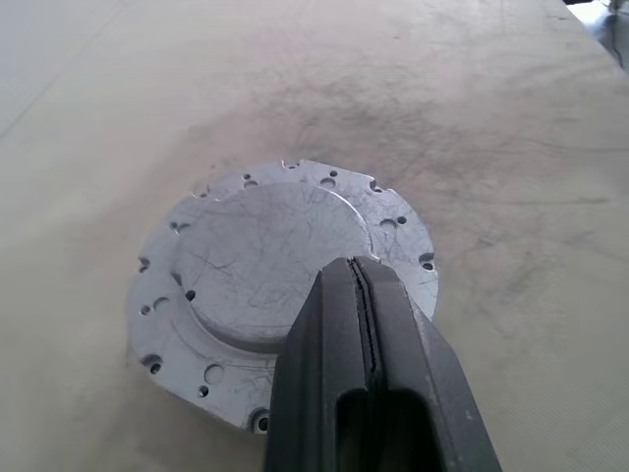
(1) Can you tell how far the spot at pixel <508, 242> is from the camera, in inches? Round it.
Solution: 6 inches.
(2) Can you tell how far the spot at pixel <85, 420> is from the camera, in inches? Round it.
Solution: 5 inches.
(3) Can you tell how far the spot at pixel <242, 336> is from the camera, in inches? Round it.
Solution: 4 inches.
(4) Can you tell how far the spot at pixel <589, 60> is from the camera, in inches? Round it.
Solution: 9 inches.
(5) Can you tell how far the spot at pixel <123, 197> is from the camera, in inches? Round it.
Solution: 8 inches.
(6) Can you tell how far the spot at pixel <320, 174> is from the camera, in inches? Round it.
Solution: 6 inches.
